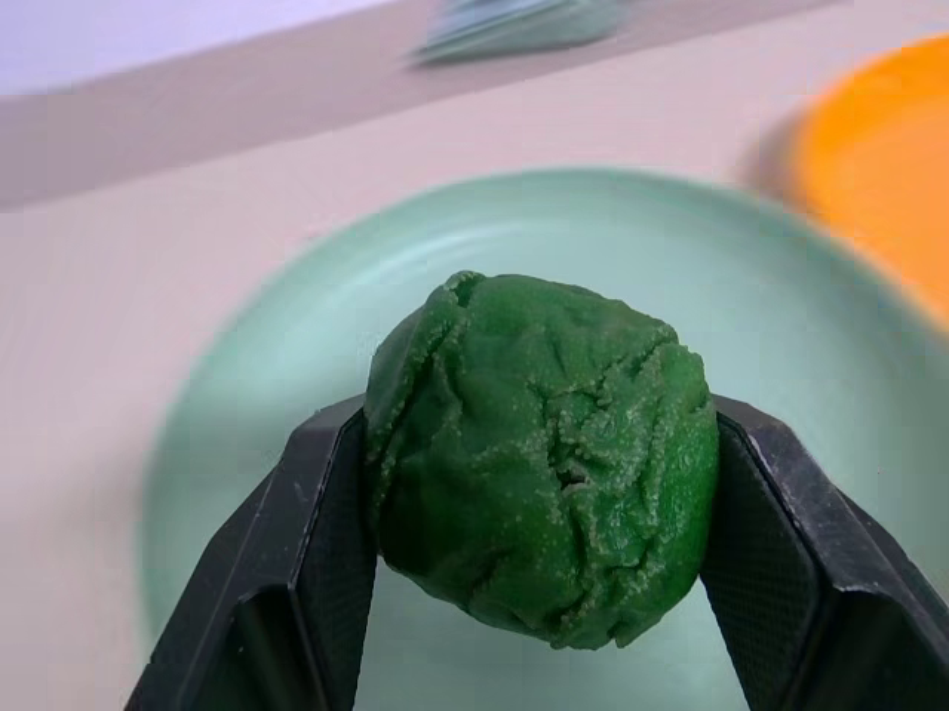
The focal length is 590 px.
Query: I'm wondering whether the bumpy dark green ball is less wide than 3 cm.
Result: no
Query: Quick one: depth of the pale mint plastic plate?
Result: Looks like 16.1 cm.
